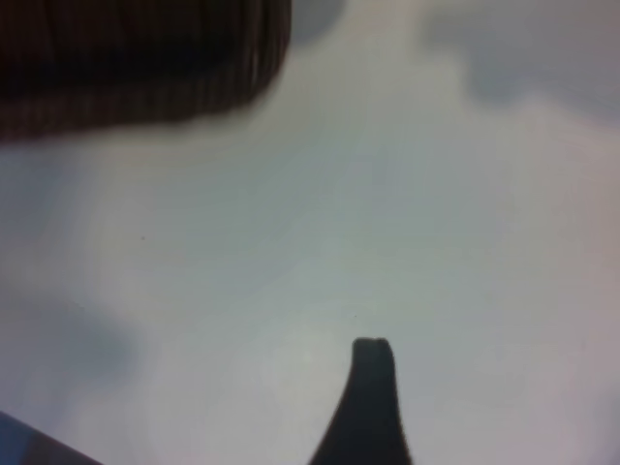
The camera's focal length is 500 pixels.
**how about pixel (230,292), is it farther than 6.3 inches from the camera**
Yes

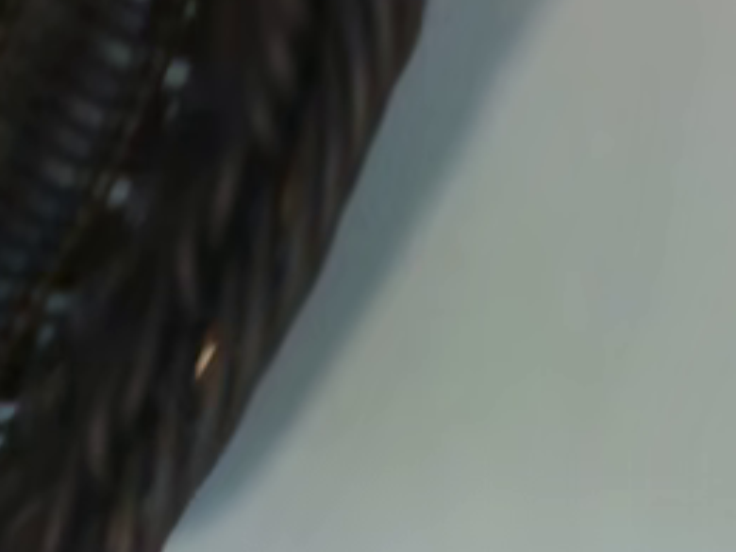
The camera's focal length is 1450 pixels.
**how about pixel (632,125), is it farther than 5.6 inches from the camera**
Yes

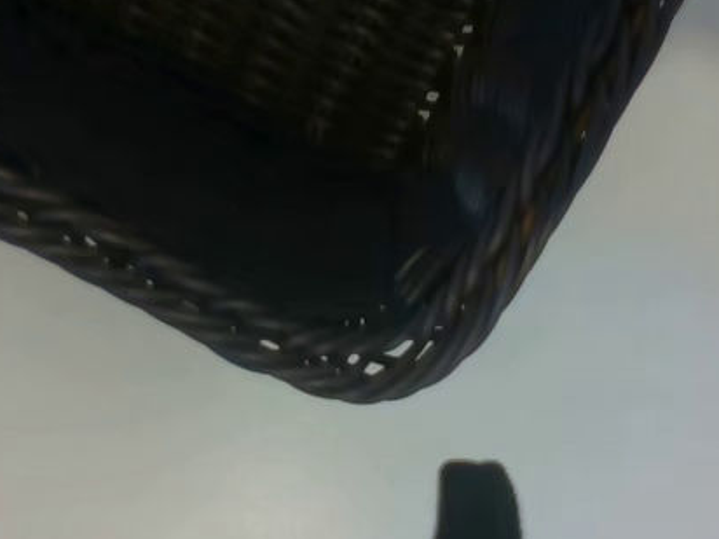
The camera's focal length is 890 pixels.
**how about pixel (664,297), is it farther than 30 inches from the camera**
No

